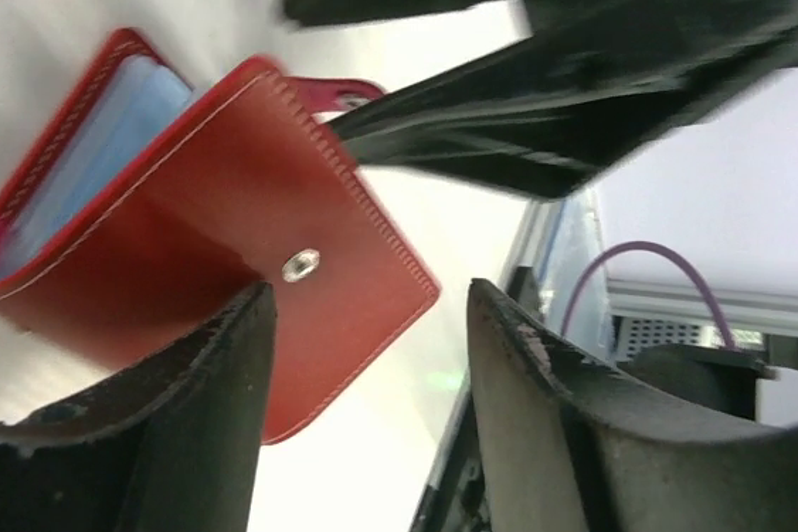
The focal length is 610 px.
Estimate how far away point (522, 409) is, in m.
0.086
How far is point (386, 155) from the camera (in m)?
0.168
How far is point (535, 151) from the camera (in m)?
0.162
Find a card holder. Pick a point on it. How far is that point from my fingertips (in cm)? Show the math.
Where the fingertips would meet: pixel (368, 291), depth ≈ 14.9 cm
Card holder: pixel (235, 206), depth ≈ 13.2 cm
Ahead = object depth - fingertip depth = 13.2 - 14.9 = -1.7 cm
Right of the fingertips ≈ -2.8 cm
Down from the fingertips ≈ -2.0 cm
Total distance = √(ahead² + right² + down²) = √((-1.7)² + (-2.8)² + (-2.0)²) = 3.8 cm
